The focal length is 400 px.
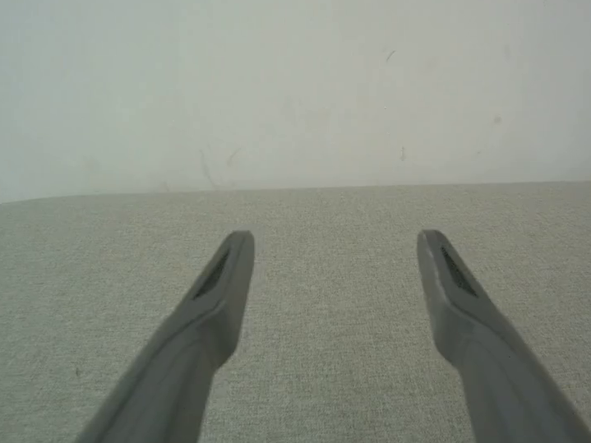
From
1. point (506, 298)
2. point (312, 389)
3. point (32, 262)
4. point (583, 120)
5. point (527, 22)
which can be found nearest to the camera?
point (312, 389)

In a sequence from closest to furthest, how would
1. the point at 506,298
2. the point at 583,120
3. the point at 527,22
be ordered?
the point at 506,298
the point at 527,22
the point at 583,120

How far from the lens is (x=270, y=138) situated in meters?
0.534

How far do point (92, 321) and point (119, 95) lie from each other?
0.323m

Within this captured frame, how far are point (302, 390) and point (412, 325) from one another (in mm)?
76

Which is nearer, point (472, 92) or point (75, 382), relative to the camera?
point (75, 382)

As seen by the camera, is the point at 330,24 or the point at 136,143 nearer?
the point at 330,24

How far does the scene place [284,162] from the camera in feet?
1.816

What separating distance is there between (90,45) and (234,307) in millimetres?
494

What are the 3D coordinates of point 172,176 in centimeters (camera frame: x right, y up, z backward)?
(-16.3, 6.1, -56.9)

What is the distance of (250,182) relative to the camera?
1.871ft

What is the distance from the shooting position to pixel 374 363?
229mm

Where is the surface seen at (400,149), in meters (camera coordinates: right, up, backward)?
(0.142, 0.098, -0.538)

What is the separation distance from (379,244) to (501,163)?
331 mm

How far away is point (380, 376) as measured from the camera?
0.223 metres

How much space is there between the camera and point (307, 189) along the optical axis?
43.7 cm

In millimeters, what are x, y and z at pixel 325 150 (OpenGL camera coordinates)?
(39, 94, -542)

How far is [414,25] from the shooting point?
0.448 m

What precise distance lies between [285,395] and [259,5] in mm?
400

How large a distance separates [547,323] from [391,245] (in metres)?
0.123

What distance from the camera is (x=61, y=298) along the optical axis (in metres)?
0.303

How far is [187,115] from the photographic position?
52.0 centimetres

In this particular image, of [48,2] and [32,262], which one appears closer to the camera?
[32,262]
